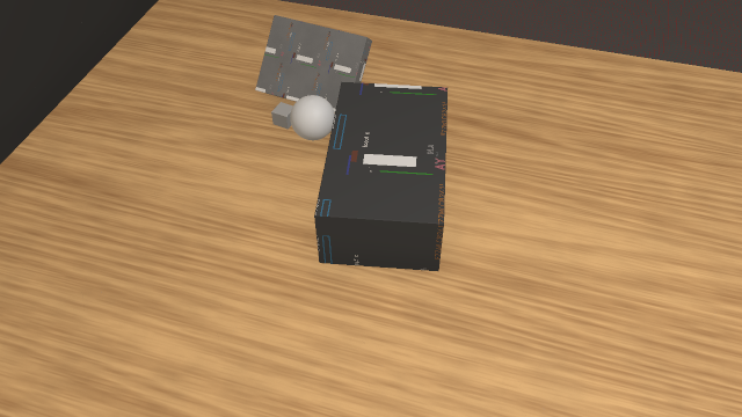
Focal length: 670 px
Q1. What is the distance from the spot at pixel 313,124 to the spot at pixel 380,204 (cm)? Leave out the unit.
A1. 19

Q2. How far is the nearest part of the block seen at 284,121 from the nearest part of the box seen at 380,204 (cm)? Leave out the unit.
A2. 7

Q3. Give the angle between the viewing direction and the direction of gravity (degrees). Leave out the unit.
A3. 42

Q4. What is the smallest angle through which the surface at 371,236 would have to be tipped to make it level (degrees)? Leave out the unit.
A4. 90

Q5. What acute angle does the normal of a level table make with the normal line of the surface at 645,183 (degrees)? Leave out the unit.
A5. 0

